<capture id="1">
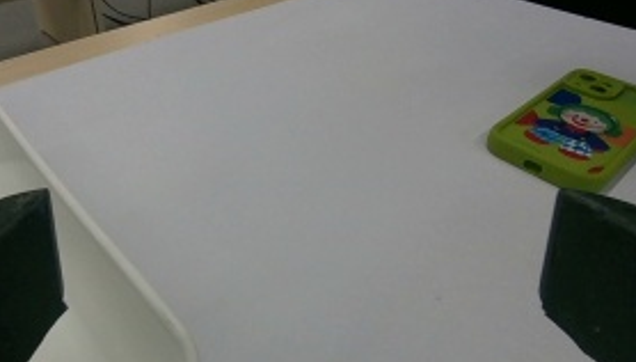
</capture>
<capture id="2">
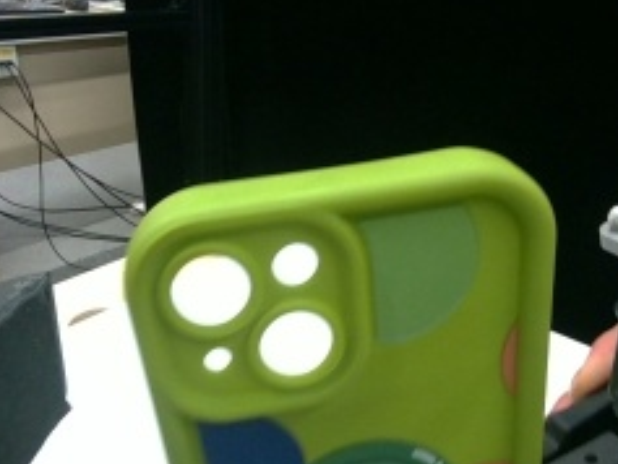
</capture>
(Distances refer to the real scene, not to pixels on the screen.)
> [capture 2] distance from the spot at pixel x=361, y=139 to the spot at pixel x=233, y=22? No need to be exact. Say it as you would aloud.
four hundred forty millimetres
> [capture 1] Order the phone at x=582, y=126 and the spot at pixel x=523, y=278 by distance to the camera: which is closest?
the spot at pixel x=523, y=278
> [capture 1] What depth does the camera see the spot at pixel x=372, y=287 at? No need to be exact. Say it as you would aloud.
two hundred fifty-two millimetres
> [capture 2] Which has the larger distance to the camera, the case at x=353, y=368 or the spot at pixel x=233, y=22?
the spot at pixel x=233, y=22
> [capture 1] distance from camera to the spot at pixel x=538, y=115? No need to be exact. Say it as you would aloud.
three hundred seventy-six millimetres
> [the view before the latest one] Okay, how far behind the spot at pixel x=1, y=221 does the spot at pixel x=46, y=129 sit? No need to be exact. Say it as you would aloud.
two hundred sixty-two millimetres
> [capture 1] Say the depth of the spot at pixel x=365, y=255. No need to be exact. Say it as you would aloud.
two hundred sixty-nine millimetres
